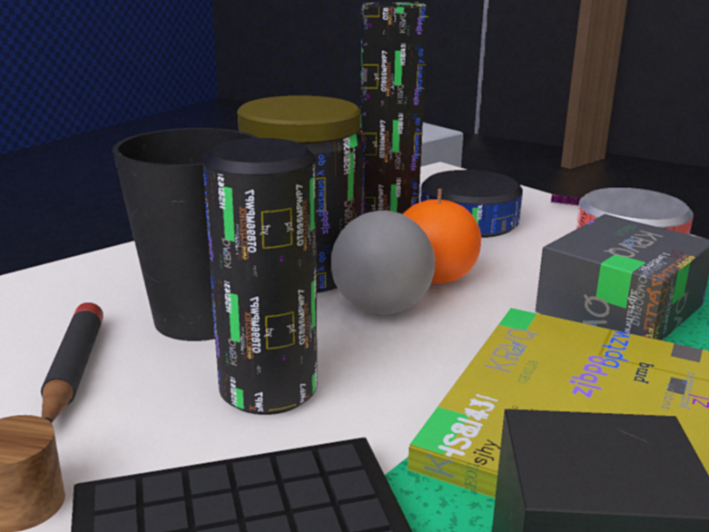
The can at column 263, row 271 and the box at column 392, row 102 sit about 0.25 meters from each other.
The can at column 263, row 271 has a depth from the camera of 0.37 meters.
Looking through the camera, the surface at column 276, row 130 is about 0.49 meters away.
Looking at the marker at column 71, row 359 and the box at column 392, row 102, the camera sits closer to the marker.
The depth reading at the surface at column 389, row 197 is 0.60 meters.
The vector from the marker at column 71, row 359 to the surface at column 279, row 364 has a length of 0.12 meters.
